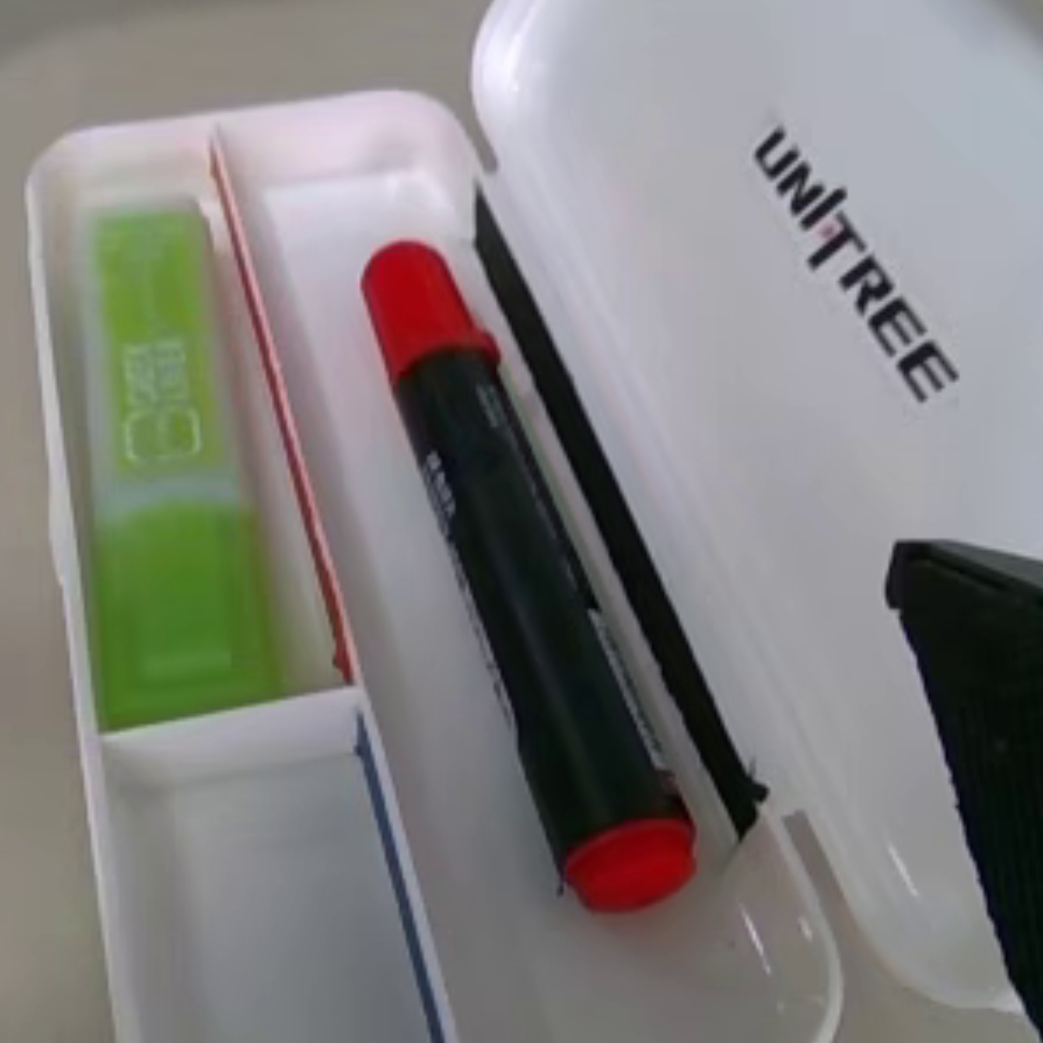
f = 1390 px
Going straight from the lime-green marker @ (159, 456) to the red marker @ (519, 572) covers 6.2 cm.
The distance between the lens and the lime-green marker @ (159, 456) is 22.4 cm.
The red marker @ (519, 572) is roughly 1.7 cm across.
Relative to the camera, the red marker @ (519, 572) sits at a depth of 20.3 cm.
